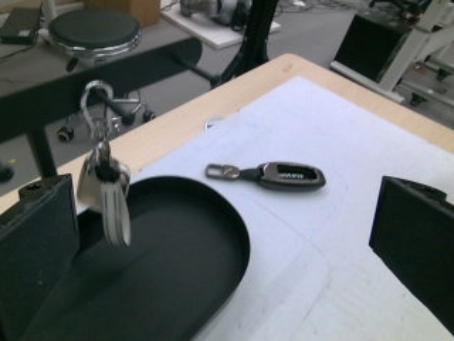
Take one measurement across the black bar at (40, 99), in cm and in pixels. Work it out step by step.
True span ≈ 2.1 cm
Endpoints: (35, 85), (50, 122)
Span in the image = sqrt((50 - 35)^2 + (122 - 85)^2) = 40 px
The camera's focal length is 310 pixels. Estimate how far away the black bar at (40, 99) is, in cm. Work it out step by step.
Distance = focal length * true span / span in the image = 310 * 2.1 / 40 = 16.3 cm
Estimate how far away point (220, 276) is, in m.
0.303
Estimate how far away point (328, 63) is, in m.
2.114
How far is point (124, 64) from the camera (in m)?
0.190
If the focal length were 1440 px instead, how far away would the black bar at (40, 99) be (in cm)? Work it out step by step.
Distance = focal length * true span / span in the image = 1440 * 2.1 / 40 = 75.6 cm
